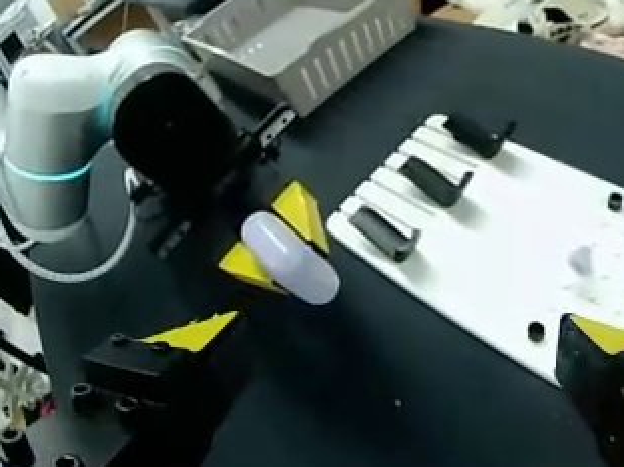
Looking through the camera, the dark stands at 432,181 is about 32 centimetres away.
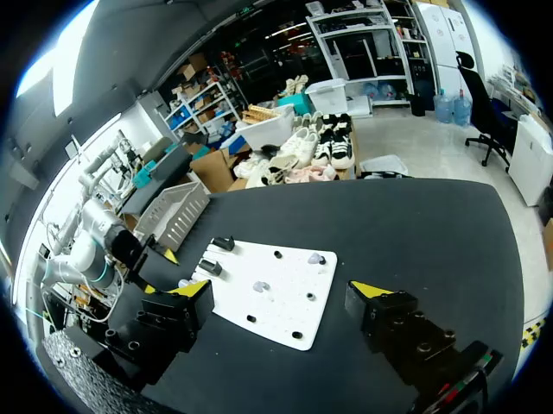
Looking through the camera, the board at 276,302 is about 26 centimetres away.
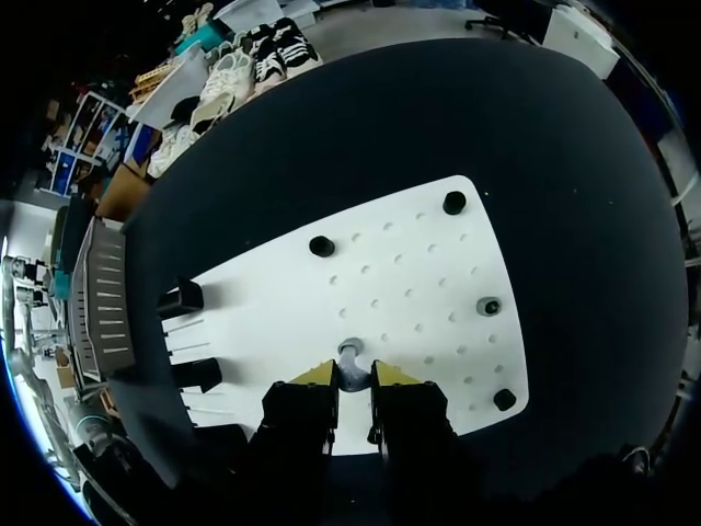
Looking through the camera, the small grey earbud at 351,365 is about 10 centimetres away.
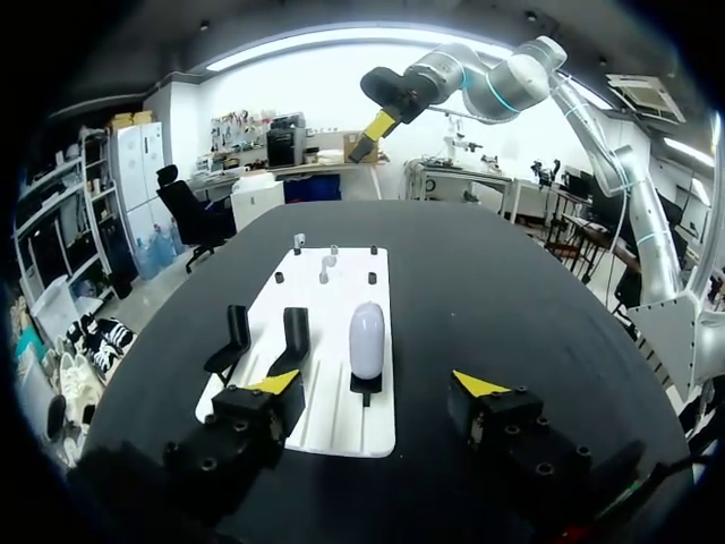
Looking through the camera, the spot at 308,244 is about 41 centimetres away.
